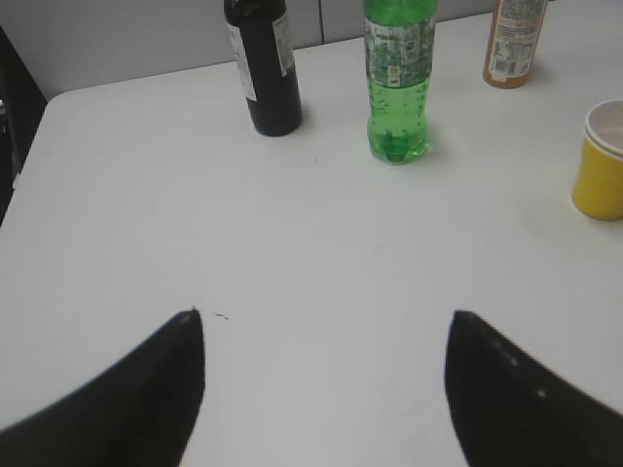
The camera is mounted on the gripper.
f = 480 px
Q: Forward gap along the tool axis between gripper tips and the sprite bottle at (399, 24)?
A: I'd say 0.31 m.
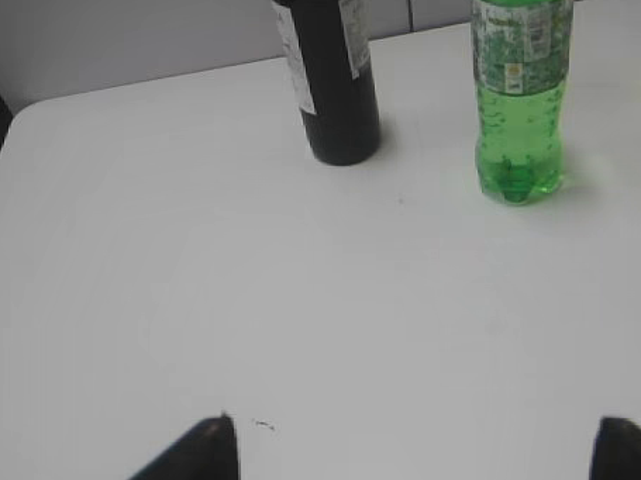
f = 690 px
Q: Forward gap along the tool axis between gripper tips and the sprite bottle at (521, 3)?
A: I'd say 0.31 m.
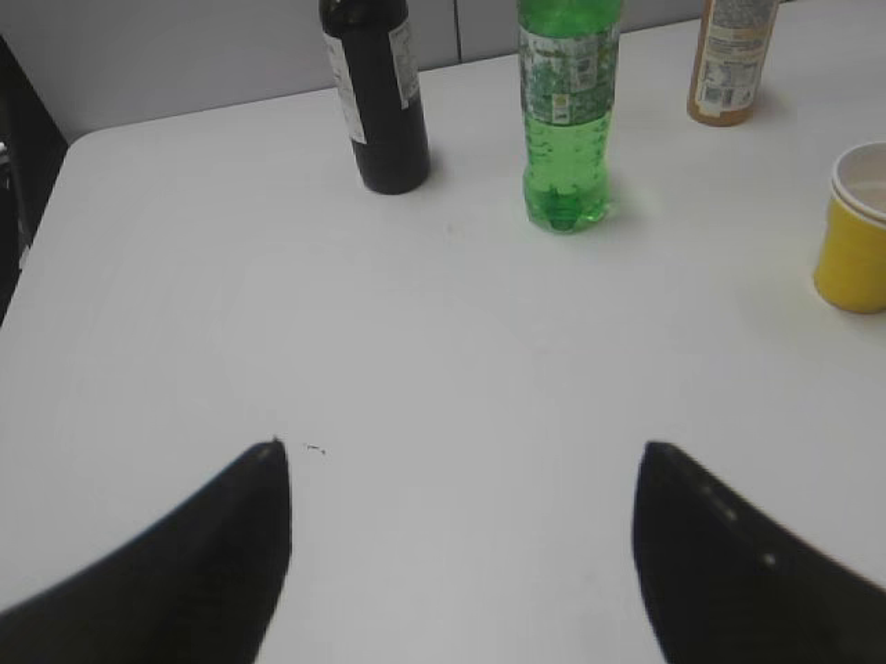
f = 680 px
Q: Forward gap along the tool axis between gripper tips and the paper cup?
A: I'd say 0.28 m.
